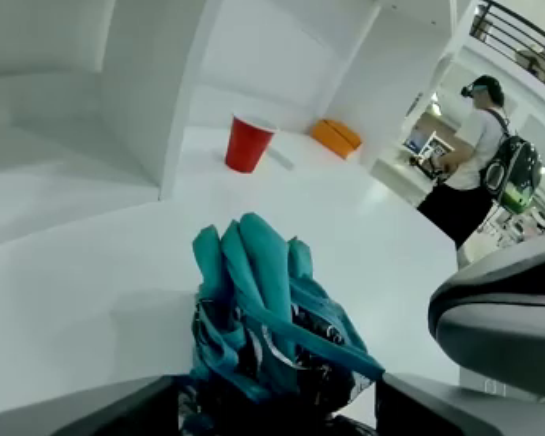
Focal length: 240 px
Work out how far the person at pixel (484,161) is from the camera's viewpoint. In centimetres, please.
121.2 cm

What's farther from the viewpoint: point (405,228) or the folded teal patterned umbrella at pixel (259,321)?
Point (405,228)

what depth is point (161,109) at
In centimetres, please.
21.5 cm

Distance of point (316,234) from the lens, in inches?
13.2 in

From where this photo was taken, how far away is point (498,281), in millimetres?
70 mm

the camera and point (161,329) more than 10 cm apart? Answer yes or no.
Yes

